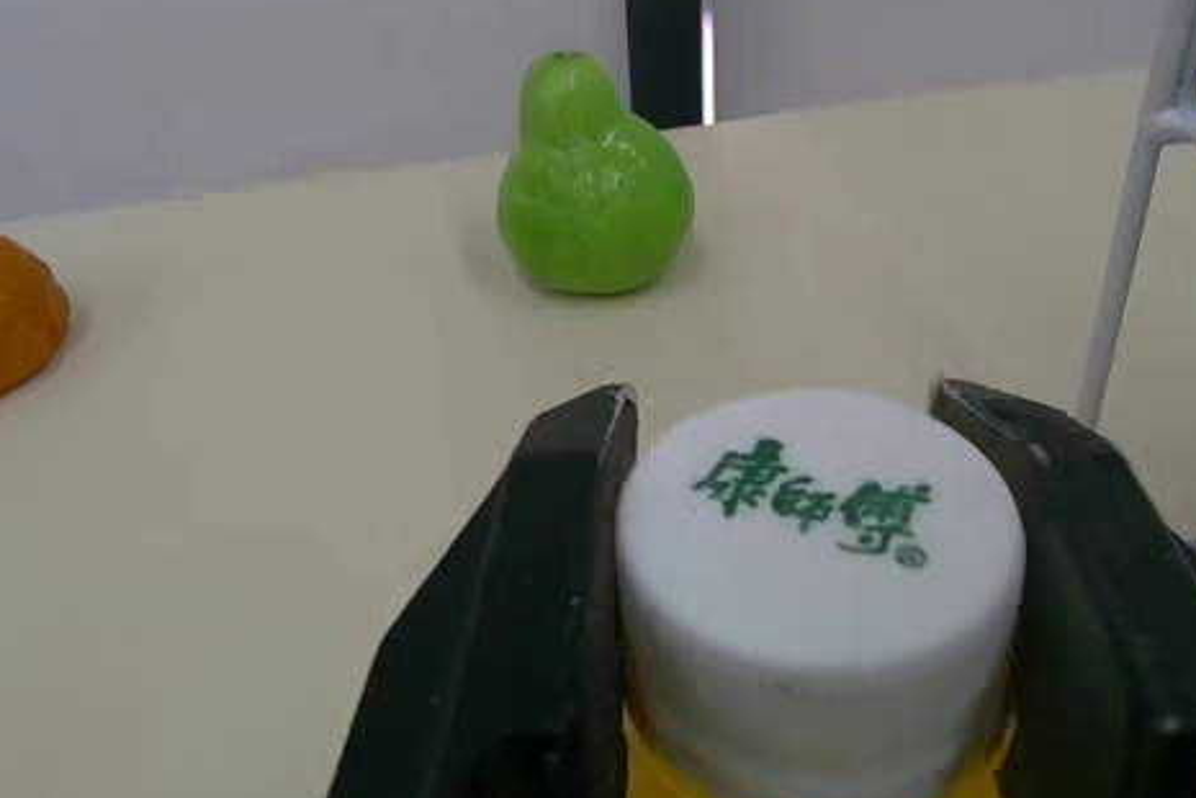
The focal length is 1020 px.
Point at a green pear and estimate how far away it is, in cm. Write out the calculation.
Position in the image: (592, 181)
Opposite edges: (575, 294), (619, 98)
Apparent size = sqrt((619 - 575)^2 + (294 - 98)^2) = 201 px
Actual size ≈ 7.3 cm
Distance from the camera = focal length * actual size / apparent size = 1020 * 7.3 / 201 = 37.0 cm
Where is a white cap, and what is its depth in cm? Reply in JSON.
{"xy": [821, 534], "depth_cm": 7.0}
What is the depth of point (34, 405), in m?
0.336
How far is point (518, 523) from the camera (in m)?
0.075
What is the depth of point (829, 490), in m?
0.074
